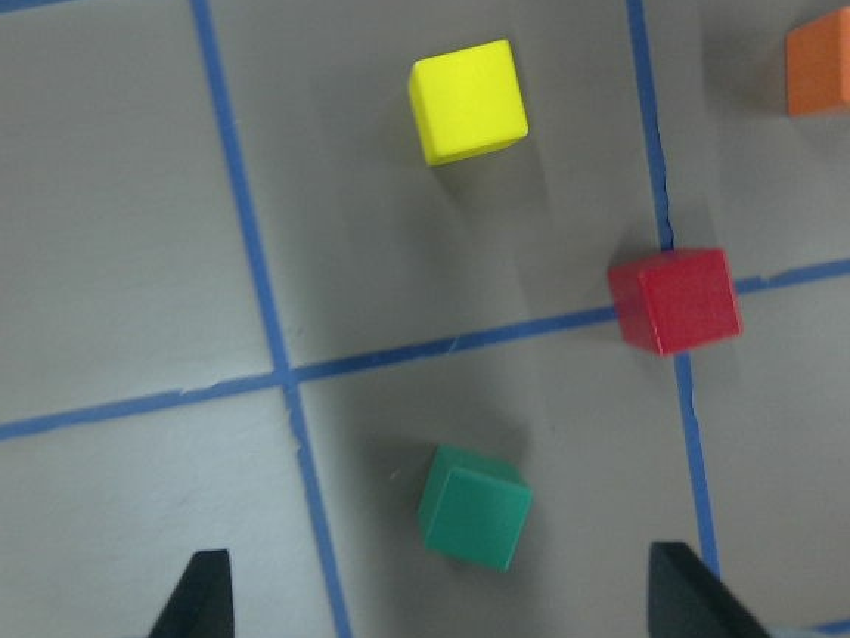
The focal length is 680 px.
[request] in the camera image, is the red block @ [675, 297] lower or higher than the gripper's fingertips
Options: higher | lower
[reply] higher
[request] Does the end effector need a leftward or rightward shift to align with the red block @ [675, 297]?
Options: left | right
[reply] right
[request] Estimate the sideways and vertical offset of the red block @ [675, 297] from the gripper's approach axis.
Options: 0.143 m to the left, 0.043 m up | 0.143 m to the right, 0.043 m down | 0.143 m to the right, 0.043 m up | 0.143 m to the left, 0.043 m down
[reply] 0.143 m to the right, 0.043 m up
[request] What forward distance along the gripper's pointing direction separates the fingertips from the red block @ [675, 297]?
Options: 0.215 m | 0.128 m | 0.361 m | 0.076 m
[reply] 0.215 m
